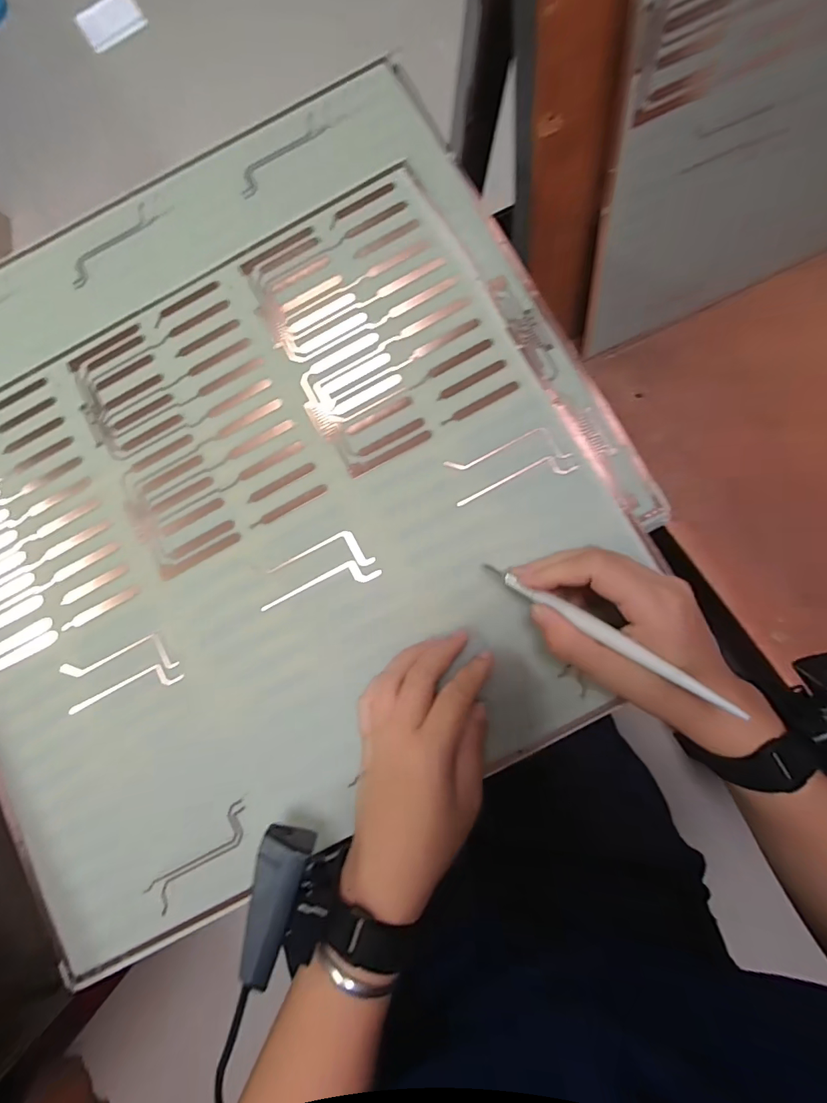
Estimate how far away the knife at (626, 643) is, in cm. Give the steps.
Edges: (487, 564), (749, 720)
True size across the line of sight ≈ 17.4 cm
Size in the image = √((749 - 487)² + (720 - 564)²) = 305 px
Focal length ≈ 470 px
Distance = focal length · true size / size in the image = 470 · 17.4 / 305 = 26.8 cm
